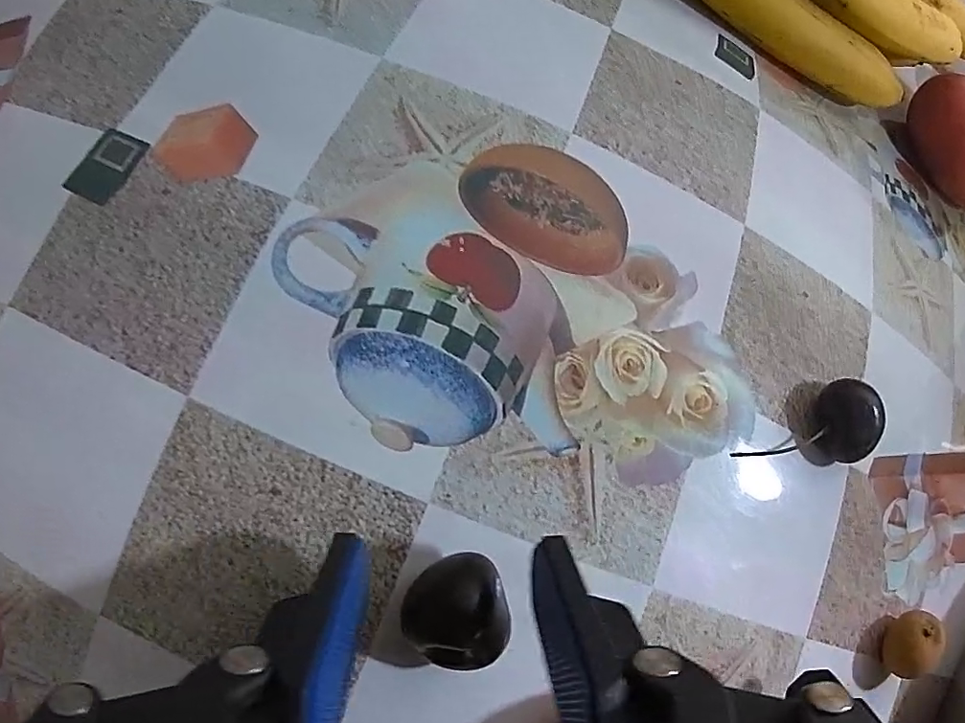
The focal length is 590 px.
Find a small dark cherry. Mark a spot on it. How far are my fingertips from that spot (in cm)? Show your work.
Where the fingertips would meet: at (442, 548), depth ≈ 13.1 cm
Small dark cherry: at (456, 611), depth ≈ 11.9 cm
Forward = object depth - fingertip depth = 11.9 - 13.1 = -1.2 cm
Right of the fingertips ≈ 0.3 cm
Down from the fingertips ≈ 1.1 cm
Distance = √(forward² + right² + down²) = √((-1.2)² + 0.3² + 1.1²) = 1.7 cm
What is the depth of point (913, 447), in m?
0.18
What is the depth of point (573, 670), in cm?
8.4
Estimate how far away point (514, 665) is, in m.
0.14
